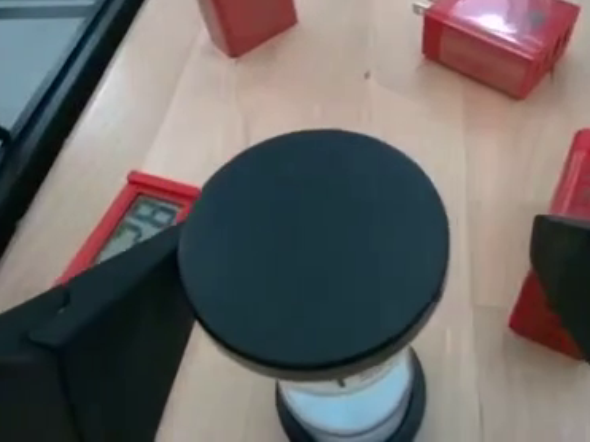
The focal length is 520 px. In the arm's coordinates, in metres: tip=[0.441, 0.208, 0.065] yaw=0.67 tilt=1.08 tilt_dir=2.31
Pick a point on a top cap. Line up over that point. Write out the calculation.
Top cap: at (315, 248)
Where the gripper would land: (377, 243)
Error right in the picture ≈ -0.009 m
Error up in the picture ≈ -0.015 m
Picture right, in the arm's axes = (cos(yaw), sin(yaw)) = (cos(0.67), sin(0.67)) = (0.784, 0.621)
Picture up, in the arm's axes = (-sin(yaw), cos(yaw)) = (-0.621, 0.784)
Move = error right × picture right + error up × picture up = -0.009 × (0.784, 0.621) + (-0.015) × (-0.621, 0.784) = (0.002, -0.017) m
Target = tip + move = (0.441, 0.208) + (0.002, -0.017) = (0.443, 0.191) m
Length of the move = √(0.002² + (-0.017)²) = 0.017 m
Lined up already (within 0.02 m)? 0.017 < 0.02, so yes
